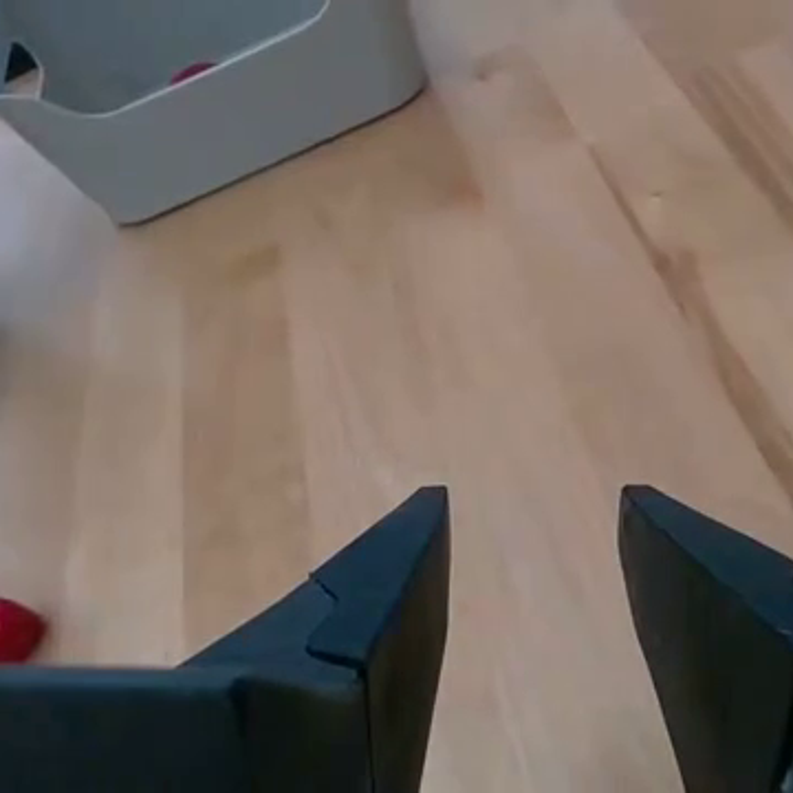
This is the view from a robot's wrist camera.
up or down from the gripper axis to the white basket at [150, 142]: up
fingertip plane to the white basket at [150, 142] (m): 0.24
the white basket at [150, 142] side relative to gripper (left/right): left
